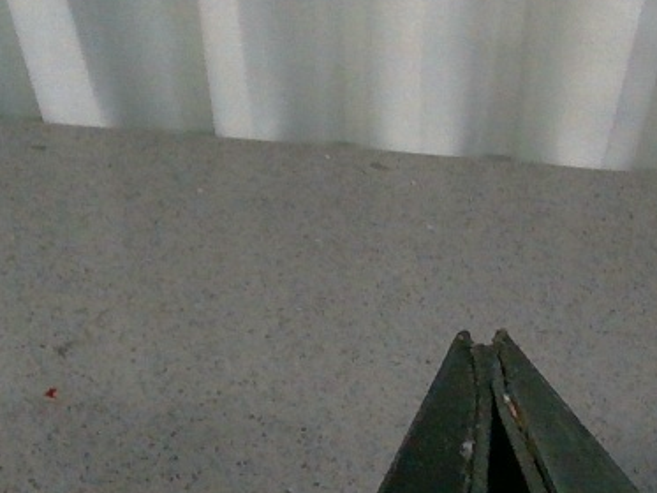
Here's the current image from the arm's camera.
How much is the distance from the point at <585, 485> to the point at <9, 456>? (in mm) approximately 355 mm
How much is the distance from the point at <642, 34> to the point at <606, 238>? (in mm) approximately 154 mm
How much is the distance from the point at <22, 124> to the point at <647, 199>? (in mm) approximately 535 mm
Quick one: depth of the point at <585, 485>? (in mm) approximately 69 mm
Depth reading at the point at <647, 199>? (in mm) approximately 536 mm
